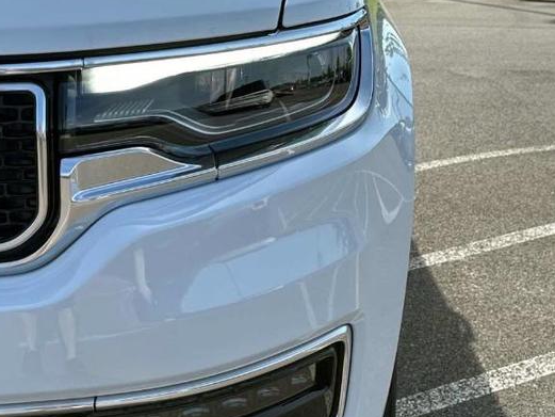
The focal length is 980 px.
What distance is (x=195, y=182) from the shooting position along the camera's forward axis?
148cm

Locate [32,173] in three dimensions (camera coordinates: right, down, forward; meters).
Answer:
(-0.35, -0.05, 1.40)

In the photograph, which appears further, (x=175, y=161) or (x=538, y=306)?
(x=538, y=306)

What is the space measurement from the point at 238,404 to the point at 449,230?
319 cm

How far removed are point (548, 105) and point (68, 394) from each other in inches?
261

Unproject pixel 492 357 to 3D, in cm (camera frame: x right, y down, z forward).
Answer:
(72, 50, 335)

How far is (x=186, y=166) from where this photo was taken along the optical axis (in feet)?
4.87

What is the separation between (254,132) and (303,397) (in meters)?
0.44

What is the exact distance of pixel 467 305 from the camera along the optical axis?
3770mm

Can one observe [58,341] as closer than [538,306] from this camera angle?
Yes

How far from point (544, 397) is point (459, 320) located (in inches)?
23.6

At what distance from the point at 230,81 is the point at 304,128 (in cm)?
14

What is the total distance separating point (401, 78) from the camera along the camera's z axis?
2031 millimetres

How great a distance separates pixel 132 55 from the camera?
4.77 ft

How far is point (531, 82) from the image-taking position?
27.9 ft

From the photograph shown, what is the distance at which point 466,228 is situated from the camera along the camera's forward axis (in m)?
4.64

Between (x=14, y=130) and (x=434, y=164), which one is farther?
(x=434, y=164)

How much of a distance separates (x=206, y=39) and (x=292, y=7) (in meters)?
0.18

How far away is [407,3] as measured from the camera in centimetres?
1581

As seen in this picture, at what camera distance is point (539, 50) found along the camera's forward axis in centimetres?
1047

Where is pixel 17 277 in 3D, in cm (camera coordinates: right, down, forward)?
(-37, 10, 139)

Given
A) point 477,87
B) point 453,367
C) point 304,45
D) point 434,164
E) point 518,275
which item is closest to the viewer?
point 304,45

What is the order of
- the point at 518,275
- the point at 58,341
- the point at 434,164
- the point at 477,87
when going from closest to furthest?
the point at 58,341
the point at 518,275
the point at 434,164
the point at 477,87
